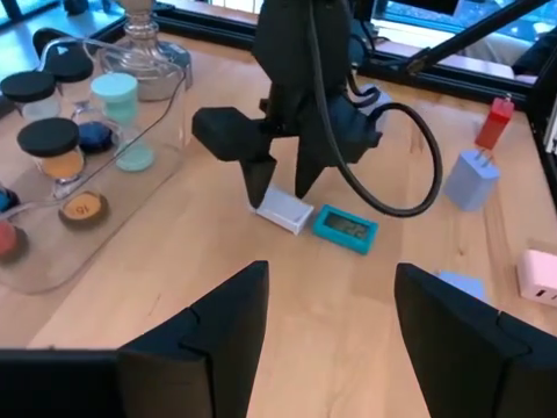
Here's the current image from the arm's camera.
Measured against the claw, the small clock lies right.
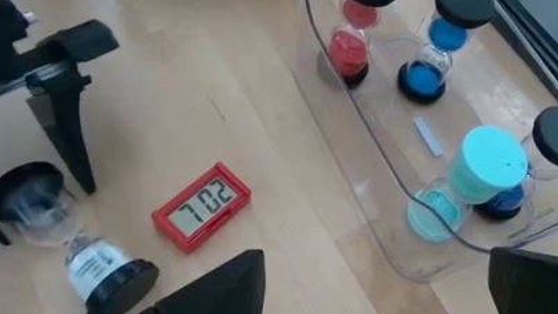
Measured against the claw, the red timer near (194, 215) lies left.
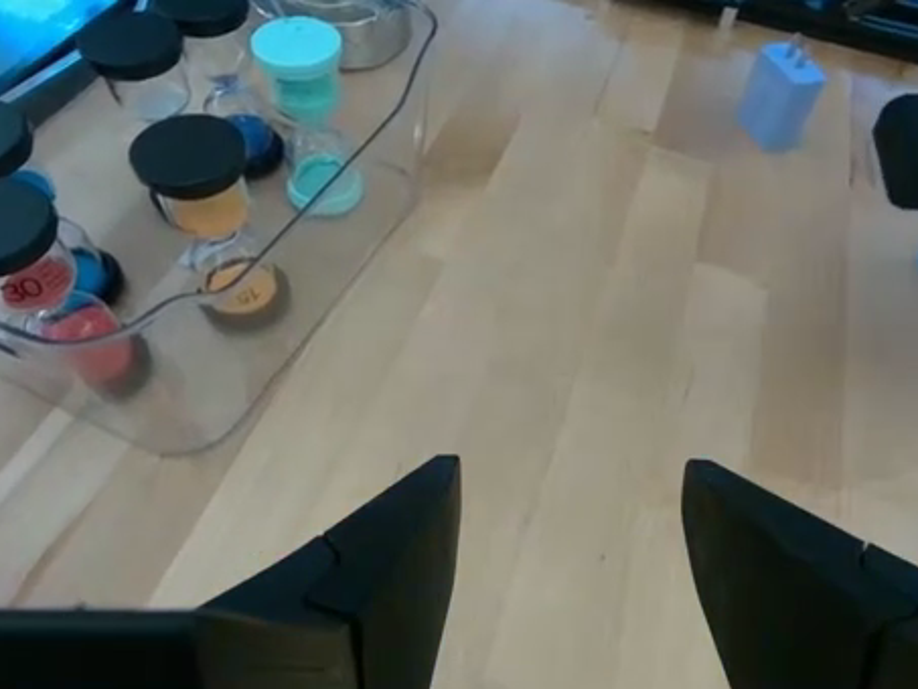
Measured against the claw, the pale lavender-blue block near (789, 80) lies right.
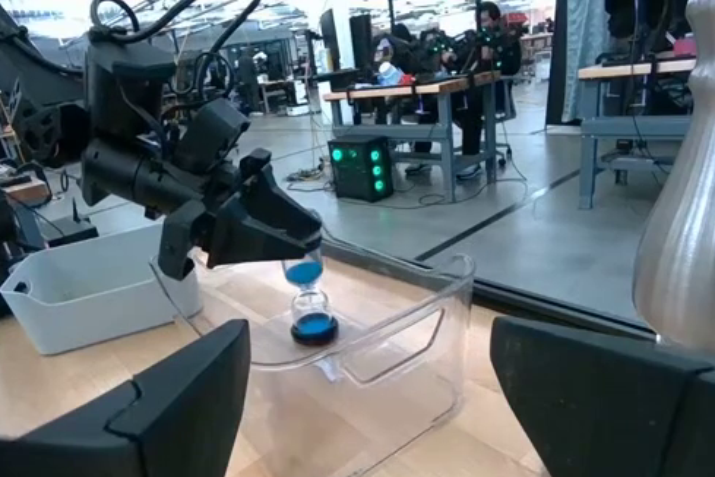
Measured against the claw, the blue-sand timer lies left.
